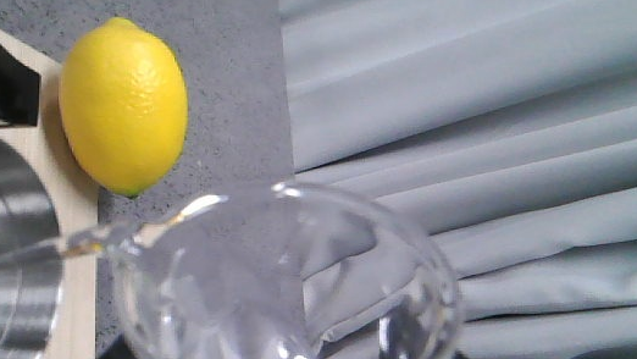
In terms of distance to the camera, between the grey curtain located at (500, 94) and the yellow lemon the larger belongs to the grey curtain.
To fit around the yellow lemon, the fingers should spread 65mm.
